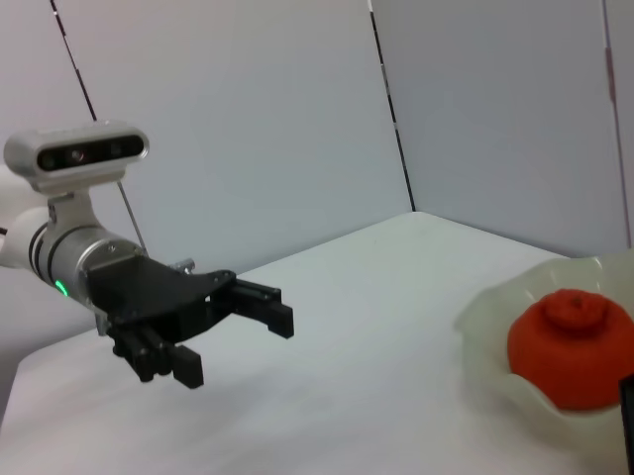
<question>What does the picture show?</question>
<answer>A robot arm with a black two-fingered gripper and a camera hangs over a white table, with a pale bowl holding a rounded red object on the right.</answer>
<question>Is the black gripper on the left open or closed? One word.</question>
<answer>Open</answer>
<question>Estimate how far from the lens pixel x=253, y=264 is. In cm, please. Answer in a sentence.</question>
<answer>The scene depth at pixel x=253, y=264 is 88.9 cm.</answer>
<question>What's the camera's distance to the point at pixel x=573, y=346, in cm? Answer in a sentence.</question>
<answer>The z-distance from the camera to the point at pixel x=573, y=346 is 40.5 cm.</answer>
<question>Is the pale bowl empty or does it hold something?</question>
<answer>The bowl holds a rounded red object.</answer>
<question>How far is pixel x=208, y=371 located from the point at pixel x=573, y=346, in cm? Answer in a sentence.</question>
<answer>Going straight from pixel x=208, y=371 to the point at pixel x=573, y=346 covers 35.4 cm.</answer>
